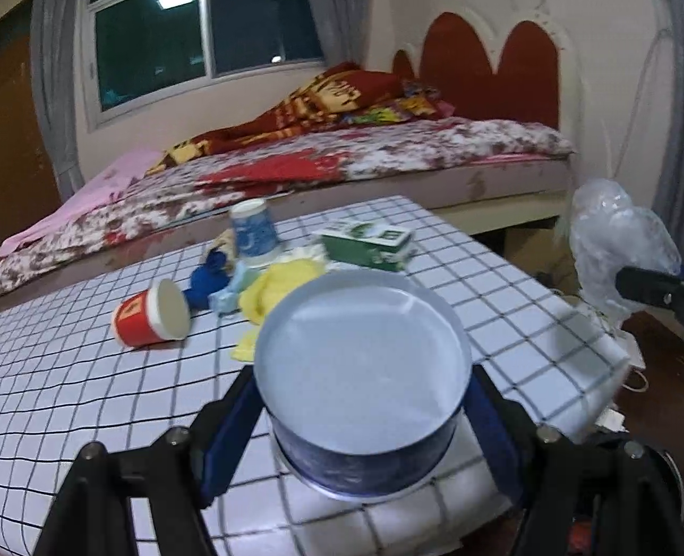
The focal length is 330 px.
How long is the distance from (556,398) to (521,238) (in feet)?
3.060

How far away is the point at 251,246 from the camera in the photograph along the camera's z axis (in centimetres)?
43.7

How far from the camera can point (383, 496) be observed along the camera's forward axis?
104 mm

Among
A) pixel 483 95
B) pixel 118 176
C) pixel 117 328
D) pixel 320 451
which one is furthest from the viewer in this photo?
pixel 118 176

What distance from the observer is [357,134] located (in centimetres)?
104.7

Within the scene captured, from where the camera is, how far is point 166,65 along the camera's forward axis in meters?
1.527

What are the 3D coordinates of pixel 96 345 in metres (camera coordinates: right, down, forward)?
(-0.327, 0.086, 0.334)

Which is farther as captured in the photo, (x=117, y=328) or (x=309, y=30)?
(x=309, y=30)

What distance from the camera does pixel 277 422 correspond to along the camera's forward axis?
90 millimetres

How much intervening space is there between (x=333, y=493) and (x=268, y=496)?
0.308 ft

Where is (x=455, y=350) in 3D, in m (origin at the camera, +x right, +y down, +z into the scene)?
(0.035, 0.022, 0.094)

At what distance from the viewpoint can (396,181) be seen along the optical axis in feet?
2.281

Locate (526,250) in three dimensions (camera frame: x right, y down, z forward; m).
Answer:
(0.631, -0.099, 0.984)

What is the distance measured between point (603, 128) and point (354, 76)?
3.868ft

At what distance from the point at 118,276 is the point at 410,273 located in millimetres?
517

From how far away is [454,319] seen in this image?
0.103m

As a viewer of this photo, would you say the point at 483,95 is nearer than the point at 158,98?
Yes

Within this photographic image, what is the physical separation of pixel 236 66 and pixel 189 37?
16.06 inches

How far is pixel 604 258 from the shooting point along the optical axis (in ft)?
0.428

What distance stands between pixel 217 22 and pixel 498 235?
2068mm

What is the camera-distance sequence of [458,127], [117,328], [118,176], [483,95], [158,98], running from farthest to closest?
[158,98] → [118,176] → [483,95] → [458,127] → [117,328]

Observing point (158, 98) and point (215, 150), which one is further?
point (158, 98)

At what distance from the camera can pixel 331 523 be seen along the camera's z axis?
153 mm
